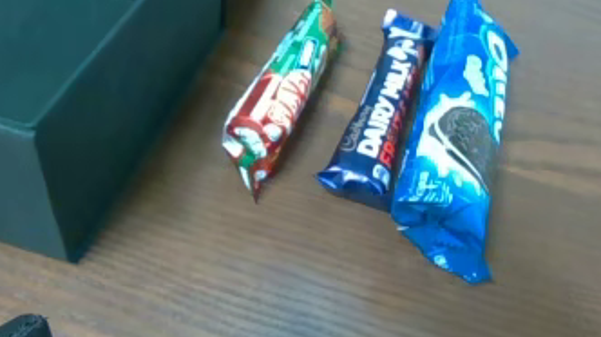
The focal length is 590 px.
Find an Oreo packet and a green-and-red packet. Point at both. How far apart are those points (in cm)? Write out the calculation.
Oreo packet: pixel (455, 138), depth: about 27.0 cm
Green-and-red packet: pixel (270, 105), depth: about 28.7 cm
Difference in the image plane: about 8.8 cm
Depth difference = 28.7 - 27.0 = 1.7 cm
Straight-line distance = sqrt(difference in the image plane^2 + depth difference^2) = sqrt(8.8^2 + 1.7^2) = 9.0 cm
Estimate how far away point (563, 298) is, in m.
0.27
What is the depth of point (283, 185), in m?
0.29
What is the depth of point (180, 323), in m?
0.23
